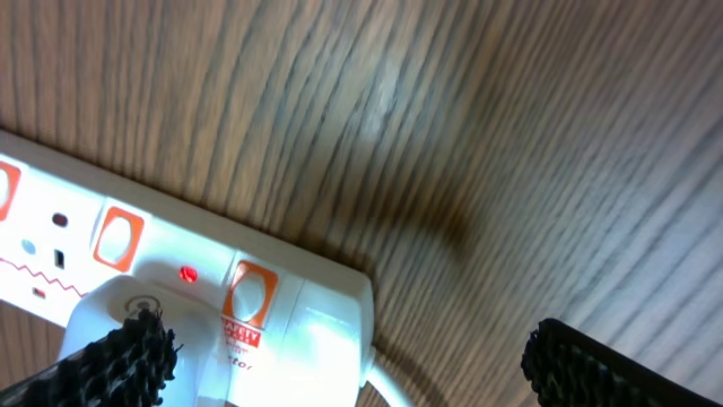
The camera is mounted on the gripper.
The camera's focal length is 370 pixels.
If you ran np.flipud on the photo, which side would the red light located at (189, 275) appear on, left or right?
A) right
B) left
B

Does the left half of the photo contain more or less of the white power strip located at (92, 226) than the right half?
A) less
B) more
B

